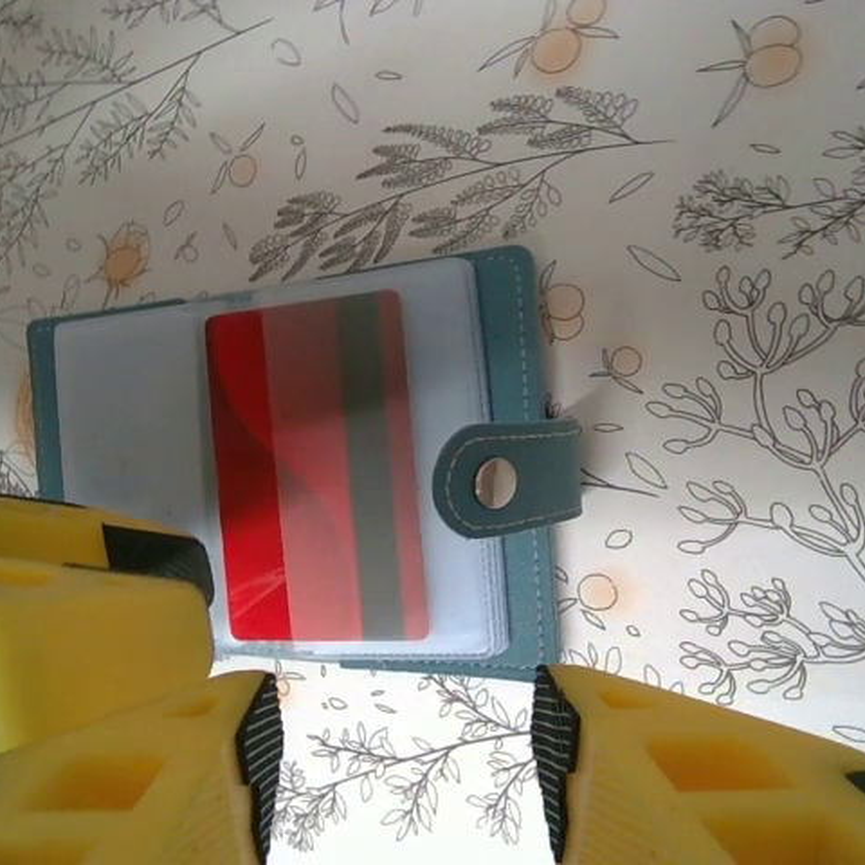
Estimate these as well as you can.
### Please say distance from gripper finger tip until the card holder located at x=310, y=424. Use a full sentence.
The card holder located at x=310, y=424 is located 98 mm from the end effector's fingertips.

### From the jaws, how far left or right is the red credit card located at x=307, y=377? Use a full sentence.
The lateral move that lines the hand up with the red credit card located at x=307, y=377 is 24 mm left.

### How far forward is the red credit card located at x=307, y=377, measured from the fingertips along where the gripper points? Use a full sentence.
Counting only the direction the gripper points, the red credit card located at x=307, y=377 is ahead of the jaw tips by 101 mm.

